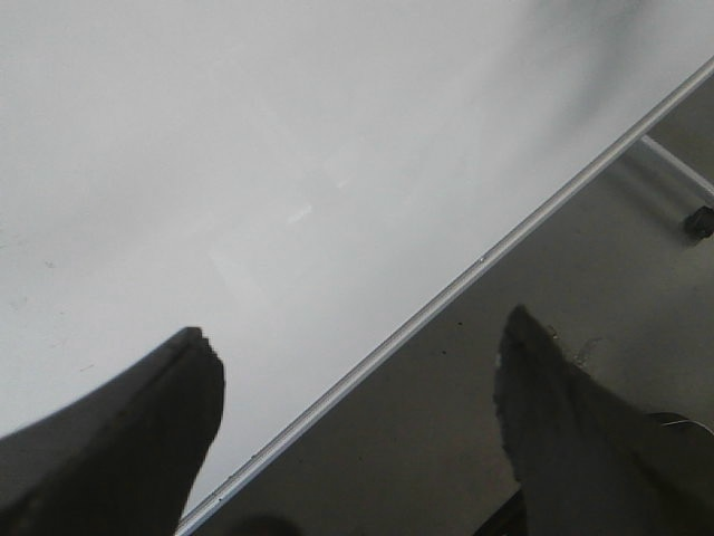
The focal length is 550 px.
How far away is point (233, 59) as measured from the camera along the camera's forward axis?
28.7 centimetres

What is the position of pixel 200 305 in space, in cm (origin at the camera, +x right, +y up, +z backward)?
(-9.7, -3.8, -33.8)

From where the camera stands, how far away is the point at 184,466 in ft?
0.329

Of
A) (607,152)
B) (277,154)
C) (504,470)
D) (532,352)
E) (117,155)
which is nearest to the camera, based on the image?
(532,352)

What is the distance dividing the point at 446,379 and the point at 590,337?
30.8 cm

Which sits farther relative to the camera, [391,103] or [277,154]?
[391,103]

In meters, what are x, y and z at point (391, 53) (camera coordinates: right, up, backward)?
(0.020, 0.115, -0.333)

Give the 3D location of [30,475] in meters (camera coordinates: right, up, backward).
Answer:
(-0.039, -0.027, -0.065)

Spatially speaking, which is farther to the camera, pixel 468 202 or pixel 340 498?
pixel 340 498

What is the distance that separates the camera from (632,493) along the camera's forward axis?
2.77 inches

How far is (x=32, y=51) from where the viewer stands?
0.242 metres

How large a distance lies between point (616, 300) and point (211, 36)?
3.604 feet

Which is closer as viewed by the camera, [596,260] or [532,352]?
[532,352]

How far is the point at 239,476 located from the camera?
0.418m

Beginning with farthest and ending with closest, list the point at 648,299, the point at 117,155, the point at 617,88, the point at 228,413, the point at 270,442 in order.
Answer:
1. the point at 648,299
2. the point at 617,88
3. the point at 270,442
4. the point at 228,413
5. the point at 117,155

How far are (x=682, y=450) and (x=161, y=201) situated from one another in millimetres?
276

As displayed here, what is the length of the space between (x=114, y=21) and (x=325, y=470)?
0.996 meters

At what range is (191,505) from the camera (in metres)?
0.407

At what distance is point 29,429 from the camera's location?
2.98 inches

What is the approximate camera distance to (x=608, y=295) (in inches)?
45.82

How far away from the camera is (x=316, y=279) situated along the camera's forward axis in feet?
1.236

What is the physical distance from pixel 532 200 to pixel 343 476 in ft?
2.638
